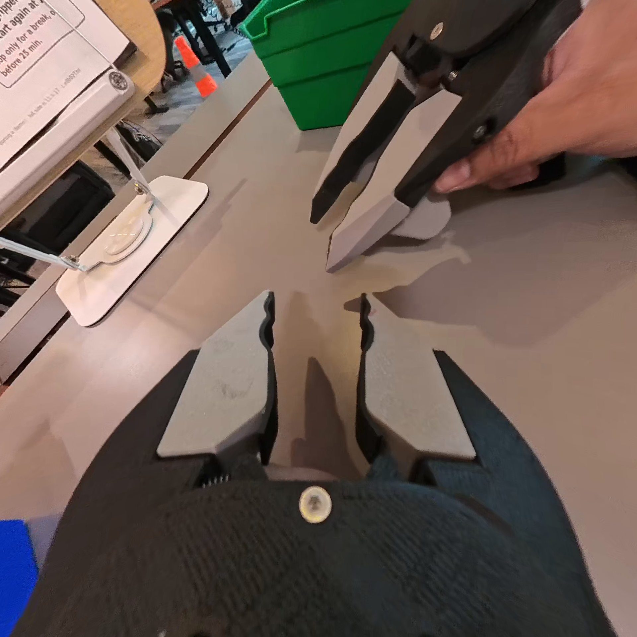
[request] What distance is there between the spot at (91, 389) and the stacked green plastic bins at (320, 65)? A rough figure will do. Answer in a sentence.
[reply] That's roughly 37 centimeters.
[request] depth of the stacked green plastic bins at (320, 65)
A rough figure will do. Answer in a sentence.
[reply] It's roughly 25 centimeters from the lens.
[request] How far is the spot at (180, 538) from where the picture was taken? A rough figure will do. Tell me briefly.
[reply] Looks like 5 centimeters.
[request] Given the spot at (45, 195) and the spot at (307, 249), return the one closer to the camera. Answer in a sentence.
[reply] Pretty sure it's the spot at (307, 249).
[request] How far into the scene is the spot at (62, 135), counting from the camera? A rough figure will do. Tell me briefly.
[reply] Maybe 21 centimeters.
